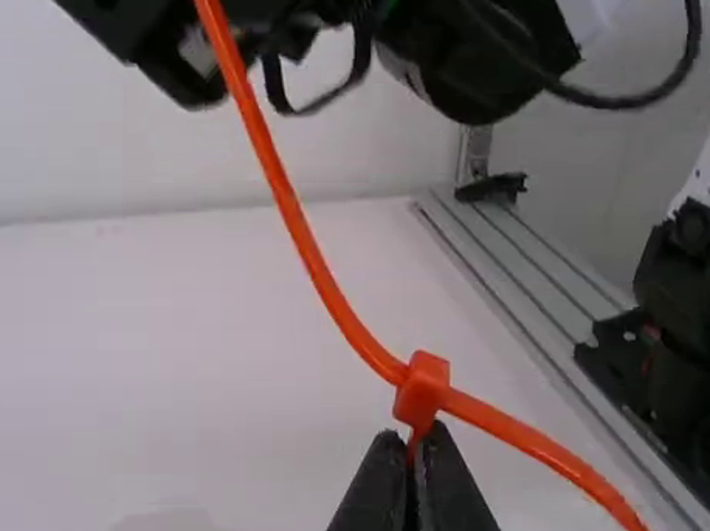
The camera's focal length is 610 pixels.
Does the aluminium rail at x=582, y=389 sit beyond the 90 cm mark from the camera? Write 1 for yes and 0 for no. 0
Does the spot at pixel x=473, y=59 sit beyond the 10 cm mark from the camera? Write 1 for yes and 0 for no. 1
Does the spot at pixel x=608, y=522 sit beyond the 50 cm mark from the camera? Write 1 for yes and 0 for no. 0
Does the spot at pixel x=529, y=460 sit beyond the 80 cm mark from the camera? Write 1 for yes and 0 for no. 0
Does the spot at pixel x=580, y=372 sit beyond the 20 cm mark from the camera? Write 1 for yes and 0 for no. 1
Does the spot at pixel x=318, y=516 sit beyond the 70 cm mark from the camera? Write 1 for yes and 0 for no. 0
